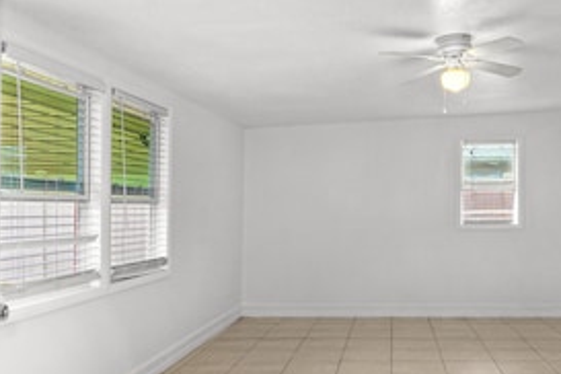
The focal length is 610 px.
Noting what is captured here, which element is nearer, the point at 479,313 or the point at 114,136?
the point at 114,136

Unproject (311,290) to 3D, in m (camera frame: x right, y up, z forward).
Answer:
(0.38, -1.18, 6.90)

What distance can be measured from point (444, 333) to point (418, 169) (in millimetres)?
1896

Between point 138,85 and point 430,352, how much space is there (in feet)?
10.3

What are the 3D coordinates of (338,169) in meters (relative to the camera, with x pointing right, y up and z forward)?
(0.68, 0.19, 6.90)

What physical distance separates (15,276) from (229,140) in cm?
357

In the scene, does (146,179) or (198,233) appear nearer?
(146,179)

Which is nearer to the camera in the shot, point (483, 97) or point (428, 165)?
point (483, 97)

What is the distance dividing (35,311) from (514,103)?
4608mm

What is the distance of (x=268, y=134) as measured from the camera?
23.1ft

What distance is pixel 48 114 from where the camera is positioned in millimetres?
3448

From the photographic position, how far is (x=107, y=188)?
12.9 feet

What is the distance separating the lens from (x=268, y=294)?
22.9 ft

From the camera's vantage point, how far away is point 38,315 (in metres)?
3.17

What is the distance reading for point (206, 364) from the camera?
4958 mm

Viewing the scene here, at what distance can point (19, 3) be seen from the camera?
2.98m

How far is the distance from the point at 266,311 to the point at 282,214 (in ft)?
3.62

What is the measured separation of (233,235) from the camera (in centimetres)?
668

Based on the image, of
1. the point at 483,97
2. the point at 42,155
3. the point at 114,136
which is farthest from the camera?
the point at 483,97

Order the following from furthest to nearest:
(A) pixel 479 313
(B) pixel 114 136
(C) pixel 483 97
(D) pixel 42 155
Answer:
(A) pixel 479 313, (C) pixel 483 97, (B) pixel 114 136, (D) pixel 42 155

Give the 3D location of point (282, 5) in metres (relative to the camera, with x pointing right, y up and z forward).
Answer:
(0.03, 0.86, 2.97)

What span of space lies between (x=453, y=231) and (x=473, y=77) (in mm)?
2450

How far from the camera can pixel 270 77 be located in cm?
453
